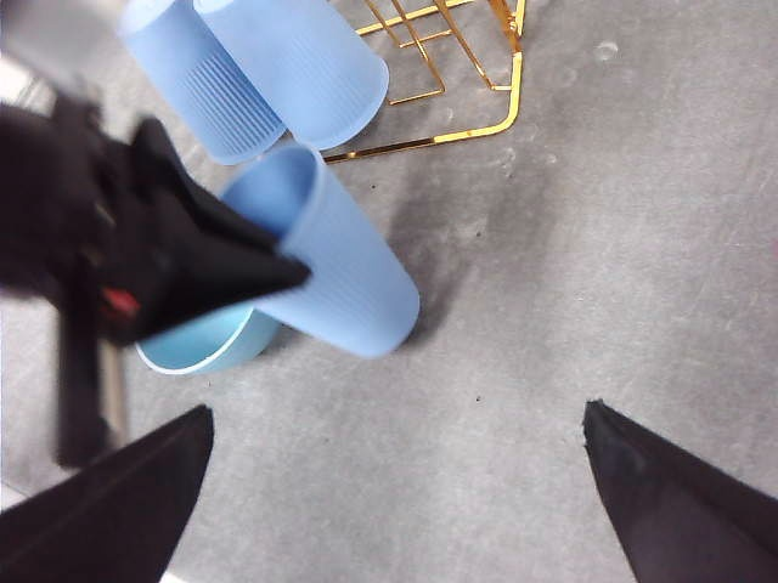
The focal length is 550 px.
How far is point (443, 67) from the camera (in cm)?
40.8
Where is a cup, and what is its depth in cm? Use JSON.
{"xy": [358, 300], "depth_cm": 27.4}
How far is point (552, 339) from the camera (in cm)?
29.5
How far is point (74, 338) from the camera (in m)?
0.170
